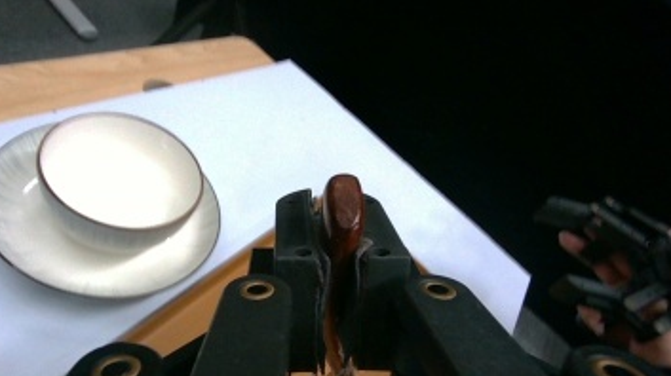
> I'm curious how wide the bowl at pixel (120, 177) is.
11.2 cm or so.
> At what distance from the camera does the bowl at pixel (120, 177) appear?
32.9 cm.
